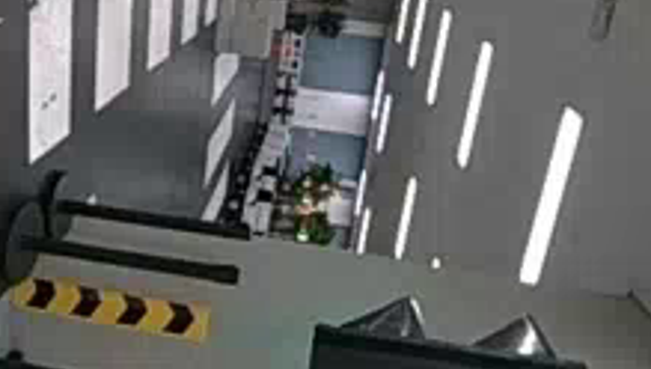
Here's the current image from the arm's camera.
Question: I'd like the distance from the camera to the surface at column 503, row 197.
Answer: Roughly 212.1 inches from the viewpoint.

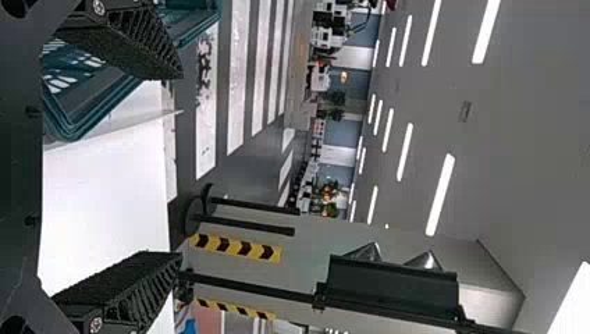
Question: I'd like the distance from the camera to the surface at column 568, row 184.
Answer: Roughly 79.6 inches from the viewpoint.

